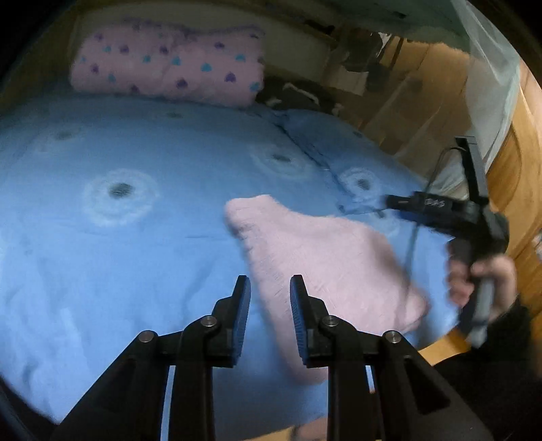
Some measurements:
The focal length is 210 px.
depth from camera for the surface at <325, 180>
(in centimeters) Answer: Approximately 51.8 cm
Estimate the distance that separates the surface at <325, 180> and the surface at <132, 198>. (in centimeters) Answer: Approximately 43.9 cm
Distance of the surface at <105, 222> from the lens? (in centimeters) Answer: Approximately 21.0 cm
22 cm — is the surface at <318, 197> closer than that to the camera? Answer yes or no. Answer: No
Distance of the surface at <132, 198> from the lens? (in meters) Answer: Approximately 0.256 m
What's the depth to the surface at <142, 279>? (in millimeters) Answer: Approximately 186 mm
